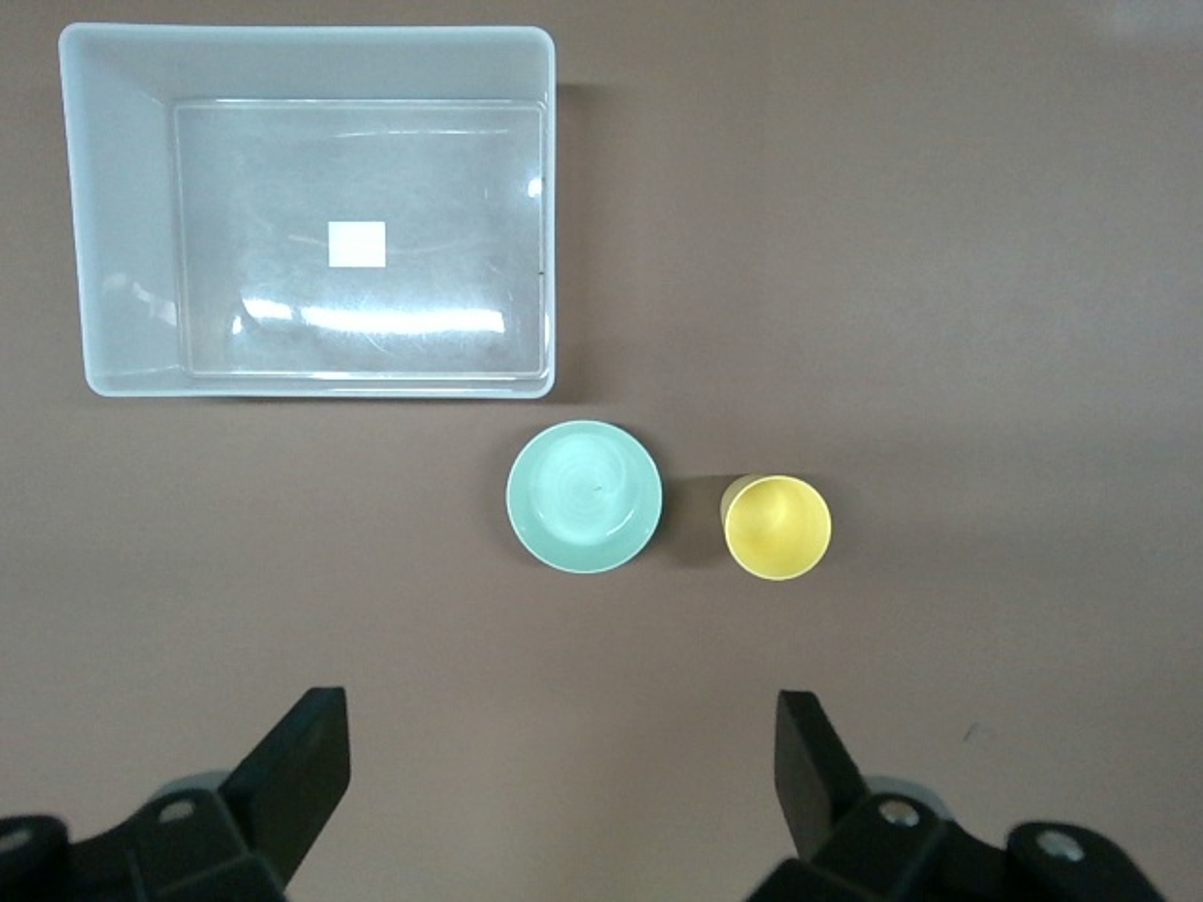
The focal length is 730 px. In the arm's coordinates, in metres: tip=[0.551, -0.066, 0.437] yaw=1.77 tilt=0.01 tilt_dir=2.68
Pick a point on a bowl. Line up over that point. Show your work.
Bowl: pixel (583, 497)
Where the gripper would land: (591, 493)
Error right in the picture ~ -0.007 m
Error up in the picture ~ -0.003 m
Picture right, in the arm's axes = (cos(yaw), sin(yaw)) = (cos(1.77), sin(1.77)) = (-0.198, 0.980)
Picture up, in the arm's axes = (-sin(yaw), cos(yaw)) = (-0.980, -0.198)
Move = error right * picture right + error up * picture up = -0.007 * (-0.198, 0.980) + (-0.003) * (-0.980, -0.198) = (0.004, -0.006) m
Target = tip + move = (0.551, -0.066) + (0.004, -0.006) = (0.555, -0.072) m
Length of the move = sqrt(0.004**2 + (-0.006)**2) = 0.007 m
Lined up to begin with (within 0.02 m)? 0.007 < 0.02, so yes
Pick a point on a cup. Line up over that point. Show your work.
Cup: pixel (777, 528)
Where the gripper would land: (591, 493)
Error right in the picture ~ 0.144 m
Error up in the picture ~ -0.025 m
Picture right, in the arm's axes = (cos(yaw), sin(yaw)) = (cos(1.77), sin(1.77)) = (-0.198, 0.980)
Picture up, in the arm's axes = (-sin(yaw), cos(yaw)) = (-0.980, -0.198)
Move = error right * picture right + error up * picture up = 0.144 * (-0.198, 0.980) + (-0.025) * (-0.980, -0.198) = (-0.004, 0.146) m
Target = tip + move = (0.551, -0.066) + (-0.004, 0.146) = (0.547, 0.080) m
Length of the move = sqrt((-0.004)**2 + 0.146**2) = 0.146 m
Lined up to begin with (within 0.02 m)? 0.146 >= 0.02, so no
